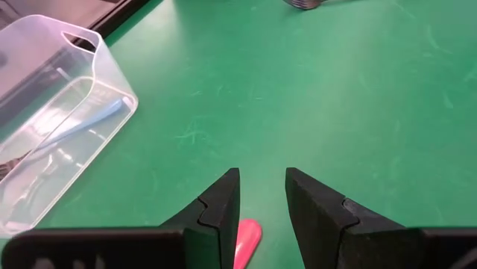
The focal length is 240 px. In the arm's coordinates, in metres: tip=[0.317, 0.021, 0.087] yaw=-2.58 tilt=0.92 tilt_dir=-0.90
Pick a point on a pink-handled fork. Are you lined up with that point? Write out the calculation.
Pink-handled fork: at (247, 240)
Where the gripper would land if lowered vertically: (271, 225)
Error right in the image: about -0.018 m
Error up in the image: about -0.012 m
Image right, in the arm's axes = (cos(yaw), sin(yaw)) = (cos(-2.58), sin(-2.58)) = (-0.846, -0.533)
Image up, in the arm's axes = (-sin(yaw), cos(yaw)) = (0.533, -0.846)
Move = error right * image right + error up * image up = -0.018 * (-0.846, -0.533) + (-0.012) * (0.533, -0.846) = (0.009, 0.020) m
New position = tip + move = (0.317, 0.021) + (0.009, 0.020) = (0.326, 0.041) m
Length of the move = sqrt(0.009^2 + 0.020^2) = 0.022 m
Lined up (within 0.02 m)? 0.022 >= 0.02, so no
